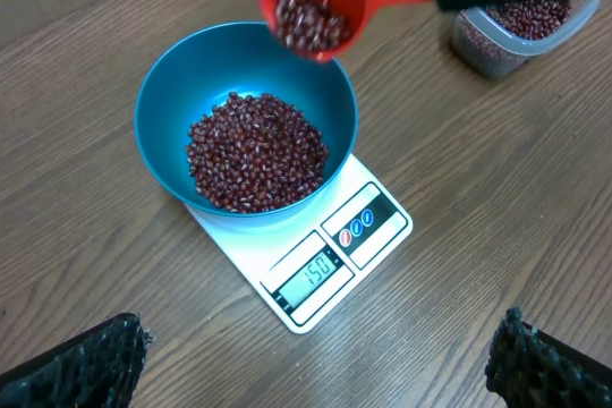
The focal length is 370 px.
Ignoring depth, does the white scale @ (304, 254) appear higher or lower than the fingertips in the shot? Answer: higher
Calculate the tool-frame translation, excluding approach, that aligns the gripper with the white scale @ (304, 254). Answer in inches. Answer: 0.7 left, then 4.4 down
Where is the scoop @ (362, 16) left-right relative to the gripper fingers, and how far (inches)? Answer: 0.8 right
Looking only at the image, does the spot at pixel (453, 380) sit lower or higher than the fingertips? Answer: lower
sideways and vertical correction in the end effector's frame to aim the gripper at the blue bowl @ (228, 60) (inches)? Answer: 3.4 left, then 1.7 up
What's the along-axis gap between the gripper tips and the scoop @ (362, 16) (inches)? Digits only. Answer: 5.8
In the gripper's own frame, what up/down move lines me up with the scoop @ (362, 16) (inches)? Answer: 3.0 up
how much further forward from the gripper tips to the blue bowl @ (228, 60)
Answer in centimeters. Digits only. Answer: 27.7
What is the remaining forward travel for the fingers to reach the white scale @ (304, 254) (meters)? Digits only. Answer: 0.205
